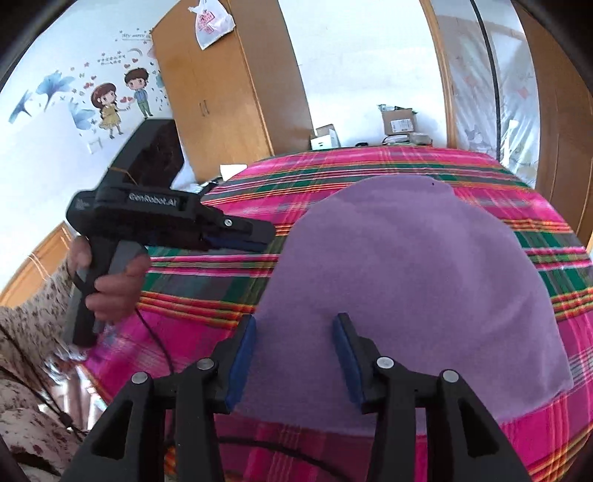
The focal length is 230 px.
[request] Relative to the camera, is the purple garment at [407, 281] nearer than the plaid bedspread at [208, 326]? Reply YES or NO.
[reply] YES
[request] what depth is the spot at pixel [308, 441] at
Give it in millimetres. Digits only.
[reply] 106
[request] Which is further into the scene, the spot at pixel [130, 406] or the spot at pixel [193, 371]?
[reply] spot at pixel [193, 371]
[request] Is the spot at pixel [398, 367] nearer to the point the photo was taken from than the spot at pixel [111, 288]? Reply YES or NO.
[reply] YES
